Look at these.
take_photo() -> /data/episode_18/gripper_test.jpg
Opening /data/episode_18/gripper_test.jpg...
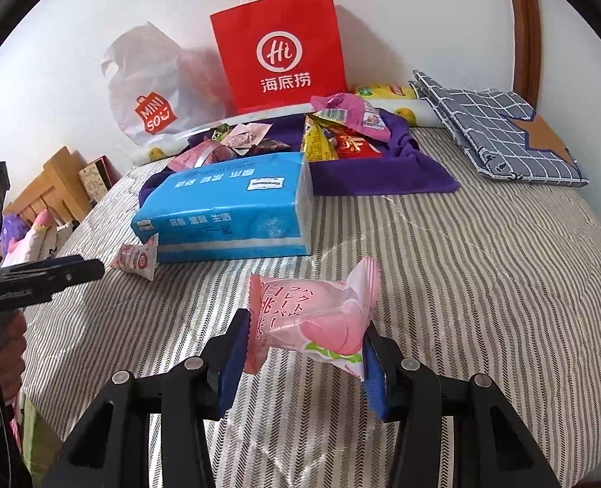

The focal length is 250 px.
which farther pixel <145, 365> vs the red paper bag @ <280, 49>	The red paper bag @ <280, 49>.
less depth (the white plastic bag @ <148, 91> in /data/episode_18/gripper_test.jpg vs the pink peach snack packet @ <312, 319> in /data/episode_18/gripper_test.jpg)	The pink peach snack packet.
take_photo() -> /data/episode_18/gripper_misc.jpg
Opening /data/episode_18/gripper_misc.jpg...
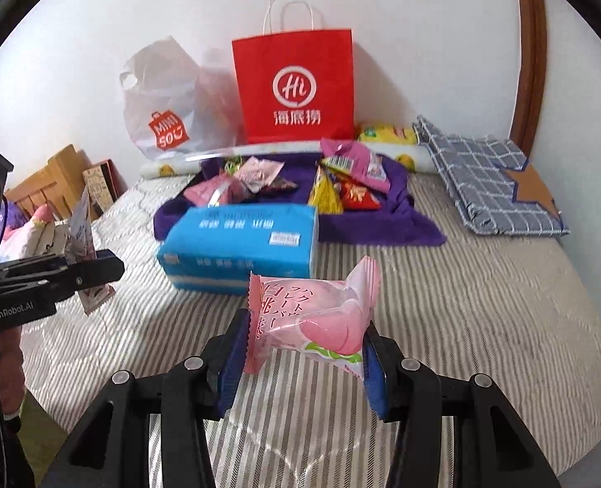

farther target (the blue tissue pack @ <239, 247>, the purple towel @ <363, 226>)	The purple towel.
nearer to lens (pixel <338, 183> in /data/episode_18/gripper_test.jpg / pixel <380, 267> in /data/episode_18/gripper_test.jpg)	Pixel <380, 267> in /data/episode_18/gripper_test.jpg.
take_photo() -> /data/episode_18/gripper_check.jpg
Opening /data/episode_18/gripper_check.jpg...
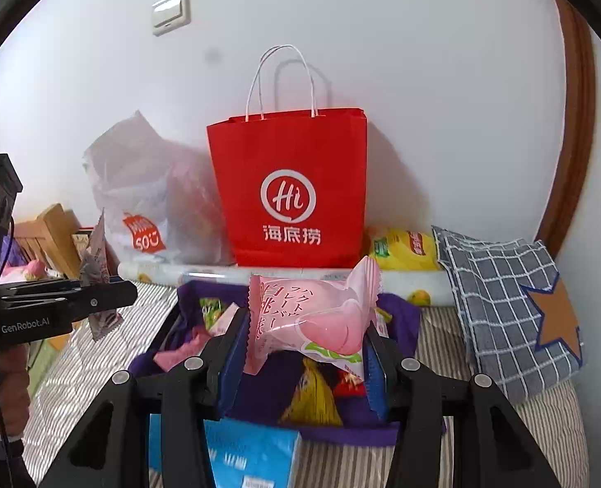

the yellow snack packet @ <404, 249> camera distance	41.9 cm.
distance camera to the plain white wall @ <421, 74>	30.6 cm.
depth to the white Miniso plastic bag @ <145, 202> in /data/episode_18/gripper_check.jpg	36.0 cm.
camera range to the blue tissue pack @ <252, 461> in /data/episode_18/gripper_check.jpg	15.1 cm.
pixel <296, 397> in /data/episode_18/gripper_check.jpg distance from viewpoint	22.3 cm.
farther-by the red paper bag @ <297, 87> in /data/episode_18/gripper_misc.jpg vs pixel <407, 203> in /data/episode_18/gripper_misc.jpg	12.3 cm.
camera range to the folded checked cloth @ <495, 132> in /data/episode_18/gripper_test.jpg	28.1 cm.
